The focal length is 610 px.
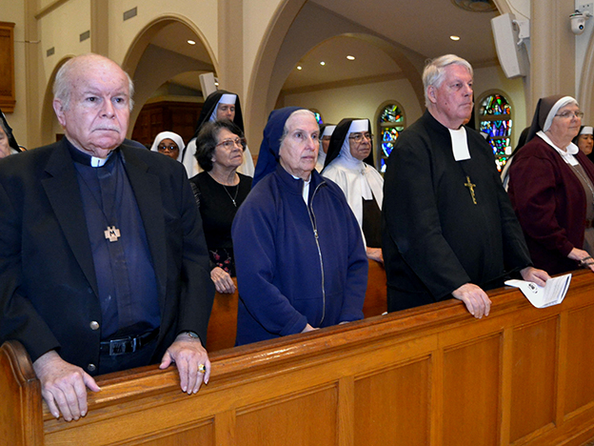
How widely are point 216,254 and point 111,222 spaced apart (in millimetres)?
1609

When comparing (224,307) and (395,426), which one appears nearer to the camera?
(395,426)

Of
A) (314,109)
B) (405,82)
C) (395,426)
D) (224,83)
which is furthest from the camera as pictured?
(314,109)

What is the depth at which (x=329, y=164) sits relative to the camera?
4369 mm

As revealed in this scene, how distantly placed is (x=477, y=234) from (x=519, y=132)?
11.2m

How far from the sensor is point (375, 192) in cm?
438

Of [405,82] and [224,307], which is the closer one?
[224,307]

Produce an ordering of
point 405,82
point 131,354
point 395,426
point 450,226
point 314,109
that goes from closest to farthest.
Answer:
point 131,354 < point 395,426 < point 450,226 < point 405,82 < point 314,109

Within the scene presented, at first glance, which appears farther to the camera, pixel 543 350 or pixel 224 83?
pixel 224 83

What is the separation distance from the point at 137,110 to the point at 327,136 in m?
9.47

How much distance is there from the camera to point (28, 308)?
1480 millimetres

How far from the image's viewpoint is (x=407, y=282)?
2.58 m

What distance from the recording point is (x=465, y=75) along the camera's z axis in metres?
2.47

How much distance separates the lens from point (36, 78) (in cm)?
1551

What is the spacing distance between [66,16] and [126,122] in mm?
14353

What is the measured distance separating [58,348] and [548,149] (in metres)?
2.62

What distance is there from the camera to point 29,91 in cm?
1545

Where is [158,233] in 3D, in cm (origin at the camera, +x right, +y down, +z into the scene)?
(-37, 3, 165)

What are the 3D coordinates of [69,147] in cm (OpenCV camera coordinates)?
(-60, -20, 165)

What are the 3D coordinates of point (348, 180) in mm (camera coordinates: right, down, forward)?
(357, -291, 4188)

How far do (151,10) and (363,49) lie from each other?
4796mm

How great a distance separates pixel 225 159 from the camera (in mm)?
3374

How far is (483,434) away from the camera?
7.64 ft
